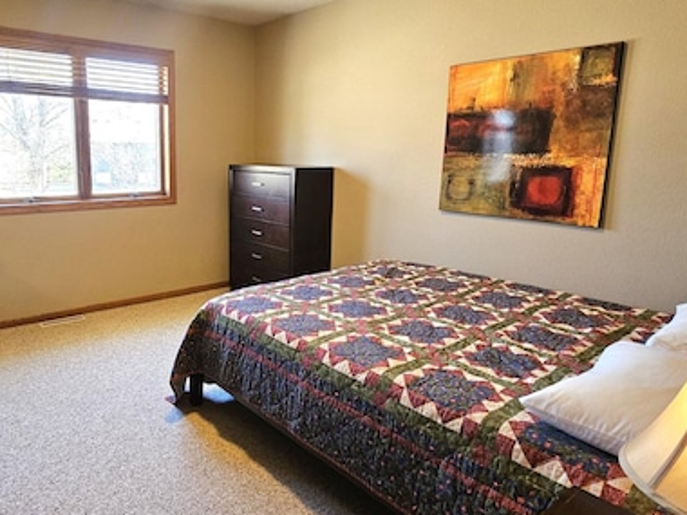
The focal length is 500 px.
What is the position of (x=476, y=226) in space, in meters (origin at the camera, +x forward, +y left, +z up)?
(3.36, -0.79, 0.20)

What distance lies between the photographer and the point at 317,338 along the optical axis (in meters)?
2.04

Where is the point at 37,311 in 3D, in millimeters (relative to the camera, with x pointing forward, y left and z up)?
(3462, 2311, -411)

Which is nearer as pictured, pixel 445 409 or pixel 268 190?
pixel 445 409

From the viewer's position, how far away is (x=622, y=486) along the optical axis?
4.27 ft

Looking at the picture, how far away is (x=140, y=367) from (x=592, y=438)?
236cm

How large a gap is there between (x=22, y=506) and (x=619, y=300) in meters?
2.92

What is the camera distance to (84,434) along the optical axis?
2182mm

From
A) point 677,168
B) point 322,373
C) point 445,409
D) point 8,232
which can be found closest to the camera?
point 445,409

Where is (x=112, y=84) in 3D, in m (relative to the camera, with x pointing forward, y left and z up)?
(3.61, 1.81, 1.36)

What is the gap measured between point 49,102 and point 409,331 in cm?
302

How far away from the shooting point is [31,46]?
10.3 ft

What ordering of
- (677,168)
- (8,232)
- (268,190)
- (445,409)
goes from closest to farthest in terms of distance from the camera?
1. (445,409)
2. (677,168)
3. (8,232)
4. (268,190)

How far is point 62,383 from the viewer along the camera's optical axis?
102 inches

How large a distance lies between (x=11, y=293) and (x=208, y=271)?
5.59ft

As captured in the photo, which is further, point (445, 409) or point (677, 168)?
point (677, 168)

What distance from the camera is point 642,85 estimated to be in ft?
8.83

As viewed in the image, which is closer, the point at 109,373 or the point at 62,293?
the point at 109,373

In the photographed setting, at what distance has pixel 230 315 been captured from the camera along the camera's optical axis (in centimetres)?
233

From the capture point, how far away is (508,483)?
1.42 metres

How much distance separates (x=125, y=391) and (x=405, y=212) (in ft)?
7.23

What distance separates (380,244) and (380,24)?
1.59 m

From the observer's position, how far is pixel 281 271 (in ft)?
13.3
